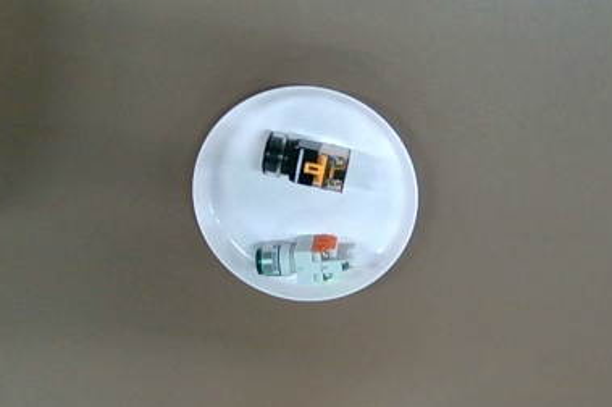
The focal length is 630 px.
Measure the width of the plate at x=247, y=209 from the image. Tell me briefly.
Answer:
Looks like 18.5 centimetres.
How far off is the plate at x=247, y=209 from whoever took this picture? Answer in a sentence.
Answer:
It's about 53.2 centimetres away.
